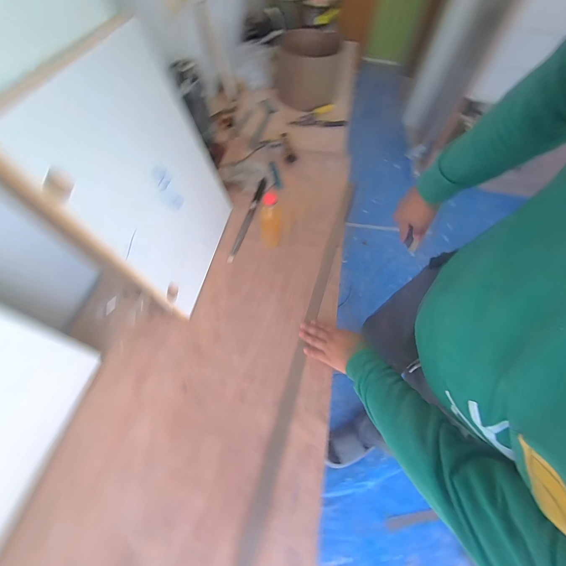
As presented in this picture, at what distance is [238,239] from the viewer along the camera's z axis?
2.621 ft

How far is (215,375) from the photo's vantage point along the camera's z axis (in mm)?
605

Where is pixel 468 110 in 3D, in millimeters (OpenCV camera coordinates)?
(1140, -1055, 1685)

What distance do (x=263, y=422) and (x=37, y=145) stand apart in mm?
626

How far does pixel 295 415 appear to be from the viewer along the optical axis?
57.7 cm

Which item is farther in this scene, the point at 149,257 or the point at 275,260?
the point at 275,260

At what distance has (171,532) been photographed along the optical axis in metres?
0.471

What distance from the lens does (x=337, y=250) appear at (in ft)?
2.622

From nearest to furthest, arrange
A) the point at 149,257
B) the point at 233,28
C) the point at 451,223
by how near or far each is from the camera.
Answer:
the point at 149,257
the point at 233,28
the point at 451,223

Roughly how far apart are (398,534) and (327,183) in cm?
125.7

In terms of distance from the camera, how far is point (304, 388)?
0.602m

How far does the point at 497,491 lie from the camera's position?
0.246 m

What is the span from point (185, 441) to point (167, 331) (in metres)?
0.234

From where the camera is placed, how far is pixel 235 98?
1217 millimetres

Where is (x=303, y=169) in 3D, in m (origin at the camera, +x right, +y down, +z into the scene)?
(0.074, -0.403, 0.977)

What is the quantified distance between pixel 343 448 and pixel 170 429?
2.465 feet

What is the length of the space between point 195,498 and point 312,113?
1.284 meters

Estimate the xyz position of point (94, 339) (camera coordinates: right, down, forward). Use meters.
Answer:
(-0.415, 0.125, 0.606)

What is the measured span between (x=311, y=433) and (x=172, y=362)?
33.7 cm

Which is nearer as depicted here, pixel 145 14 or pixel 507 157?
pixel 507 157

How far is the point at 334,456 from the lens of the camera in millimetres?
1047

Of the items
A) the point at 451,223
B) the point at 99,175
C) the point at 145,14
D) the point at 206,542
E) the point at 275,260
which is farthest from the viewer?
the point at 451,223
